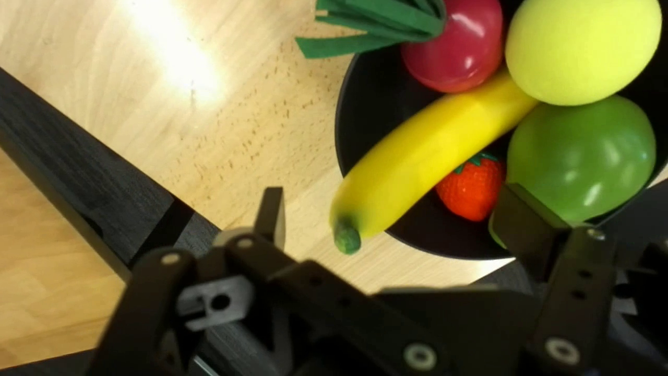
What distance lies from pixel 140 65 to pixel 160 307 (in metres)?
0.22

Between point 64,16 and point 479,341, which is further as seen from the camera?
point 64,16

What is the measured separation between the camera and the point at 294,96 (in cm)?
25.7

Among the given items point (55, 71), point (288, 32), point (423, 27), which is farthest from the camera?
point (55, 71)

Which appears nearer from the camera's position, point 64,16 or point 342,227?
point 342,227

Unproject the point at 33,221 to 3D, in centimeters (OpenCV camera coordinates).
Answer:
(-42.0, 4.4, 53.3)

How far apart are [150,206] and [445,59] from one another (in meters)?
1.43

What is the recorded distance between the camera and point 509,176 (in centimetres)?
21.2

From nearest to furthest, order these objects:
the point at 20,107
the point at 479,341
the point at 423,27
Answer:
the point at 479,341 → the point at 423,27 → the point at 20,107

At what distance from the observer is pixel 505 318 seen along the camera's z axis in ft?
0.28

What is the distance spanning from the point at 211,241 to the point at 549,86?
4.722ft

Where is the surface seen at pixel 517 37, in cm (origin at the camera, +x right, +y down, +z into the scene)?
(8.5, -7.1, 17.9)

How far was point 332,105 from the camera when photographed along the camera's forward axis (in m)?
0.26

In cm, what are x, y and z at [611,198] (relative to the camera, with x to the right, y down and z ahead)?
(13.3, 0.4, 18.5)

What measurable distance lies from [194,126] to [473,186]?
19.2 centimetres

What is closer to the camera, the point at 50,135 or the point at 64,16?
the point at 64,16

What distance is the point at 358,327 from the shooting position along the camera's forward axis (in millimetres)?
74

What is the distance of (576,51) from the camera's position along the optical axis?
164 mm

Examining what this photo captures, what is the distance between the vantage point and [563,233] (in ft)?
0.40

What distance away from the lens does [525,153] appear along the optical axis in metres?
0.20

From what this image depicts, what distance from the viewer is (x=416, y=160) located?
7.52 inches

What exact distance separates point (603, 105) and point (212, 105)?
228 mm
